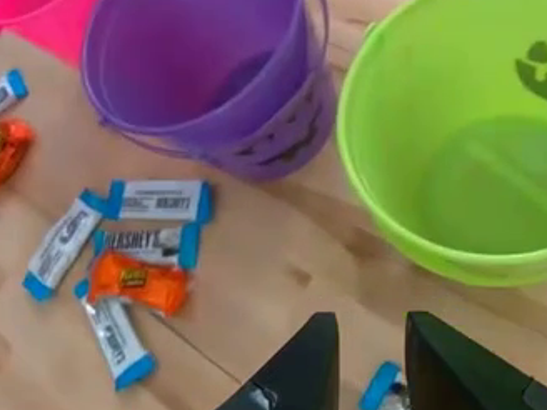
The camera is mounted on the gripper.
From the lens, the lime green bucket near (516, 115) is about 34.3cm away.
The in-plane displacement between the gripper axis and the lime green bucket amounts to 10.6cm right and 1.5cm up.
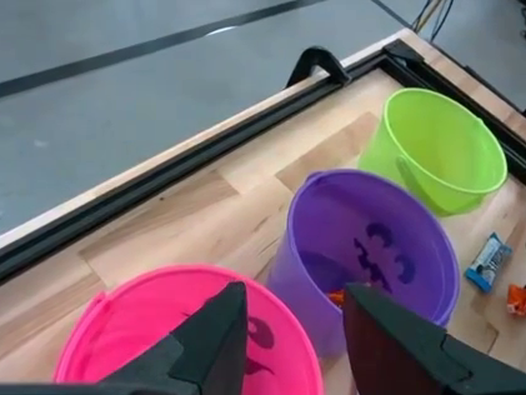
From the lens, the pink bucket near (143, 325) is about 28.3cm away.
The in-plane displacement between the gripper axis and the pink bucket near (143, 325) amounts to 9.2cm left and 10.5cm down.
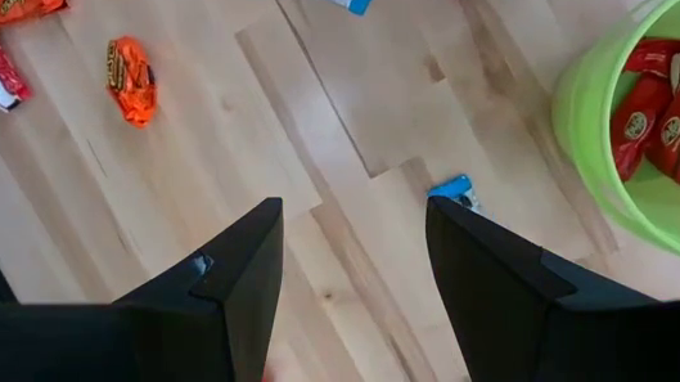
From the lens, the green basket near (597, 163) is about 21.2cm away.
